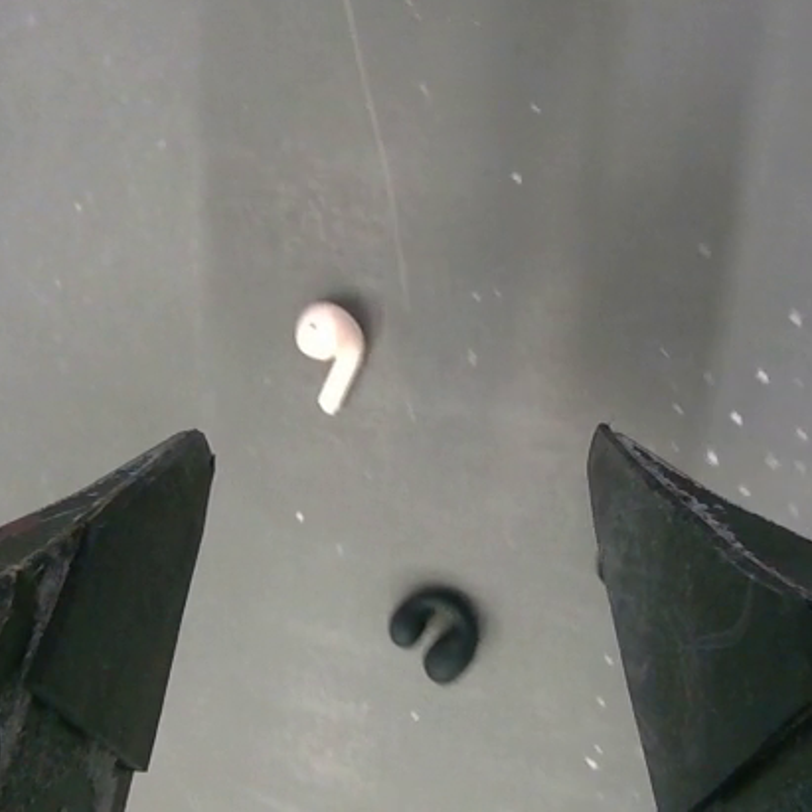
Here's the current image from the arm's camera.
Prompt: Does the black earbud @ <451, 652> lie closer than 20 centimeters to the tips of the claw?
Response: yes

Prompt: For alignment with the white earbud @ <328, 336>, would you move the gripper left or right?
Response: left

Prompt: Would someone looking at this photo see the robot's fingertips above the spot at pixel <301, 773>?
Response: yes

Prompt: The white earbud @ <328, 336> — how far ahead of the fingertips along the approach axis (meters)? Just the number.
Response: 0.054

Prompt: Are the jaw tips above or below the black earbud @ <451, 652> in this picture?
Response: above

